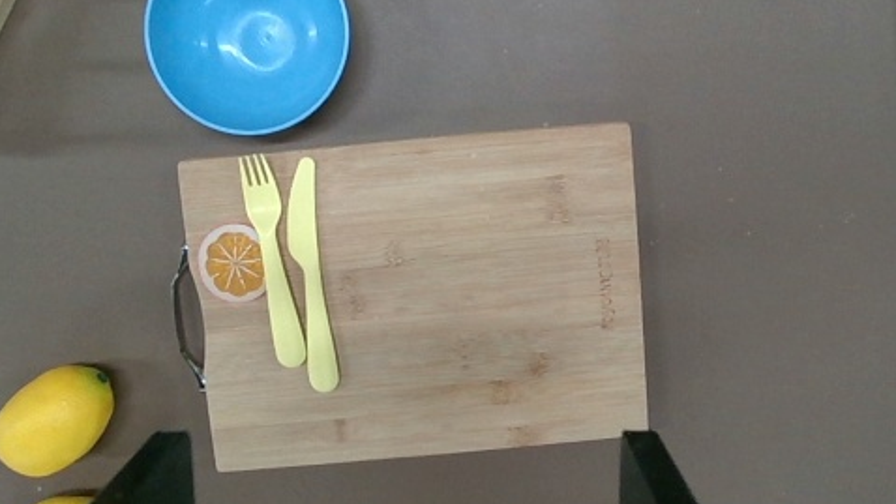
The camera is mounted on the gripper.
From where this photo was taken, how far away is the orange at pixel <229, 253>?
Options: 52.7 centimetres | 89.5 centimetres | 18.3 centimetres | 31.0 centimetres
52.7 centimetres
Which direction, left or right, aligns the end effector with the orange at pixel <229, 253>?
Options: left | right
left
